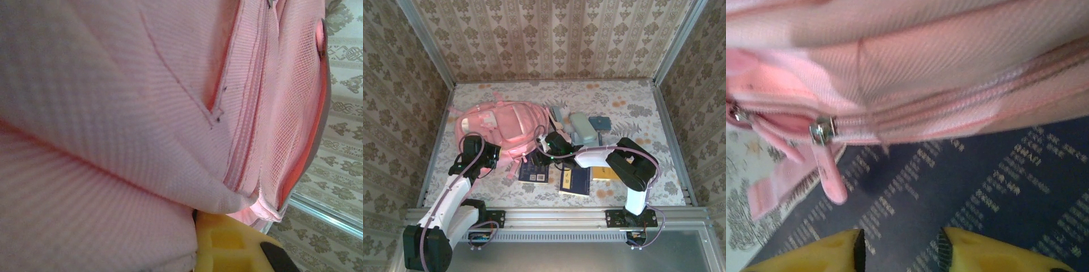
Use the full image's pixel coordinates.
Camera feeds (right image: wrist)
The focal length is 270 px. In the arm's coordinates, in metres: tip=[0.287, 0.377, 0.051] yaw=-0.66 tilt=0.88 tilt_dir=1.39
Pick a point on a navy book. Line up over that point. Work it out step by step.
Navy book: at (986, 201)
Spot straight below the gripper: (930, 237)
Error right in the picture ≈ 0.025 m
Error up in the picture ≈ 0.013 m
Picture right, in the arm's axes = (cos(yaw), sin(yaw)) = (cos(-0.66), sin(-0.66)) = (0.790, -0.613)
Picture up, in the arm's axes = (-sin(yaw), cos(yaw)) = (0.613, 0.790)
Move = error right * picture right + error up * picture up = 0.025 * (0.790, -0.613) + 0.013 * (0.613, 0.790) = (0.028, -0.005) m
Goal = tip + move = (0.287, 0.377) + (0.028, -0.005) = (0.315, 0.372) m
Distance to move = sqrt(0.028^2 + (-0.005)^2) = 0.028 m
Already lined up (within 0.02 m)? 0.028 >= 0.02, so no
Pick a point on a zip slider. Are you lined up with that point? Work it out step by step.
Zip slider: at (822, 131)
Spot straight below the gripper: (930, 237)
Error right in the picture ≈ -0.025 m
Error up in the picture ≈ 0.041 m
Picture right, in the arm's axes = (cos(yaw), sin(yaw)) = (cos(-0.66), sin(-0.66)) = (0.790, -0.613)
Picture up, in the arm's axes = (-sin(yaw), cos(yaw)) = (0.613, 0.790)
Move = error right * picture right + error up * picture up = -0.025 * (0.790, -0.613) + 0.041 * (0.613, 0.790) = (0.005, 0.048) m
Goal = tip + move = (0.287, 0.377) + (0.005, 0.048) = (0.292, 0.425) m
Distance to move = sqrt(0.005^2 + 0.048^2) = 0.048 m
Lined up (within 0.02 m)? 0.048 >= 0.02, so no
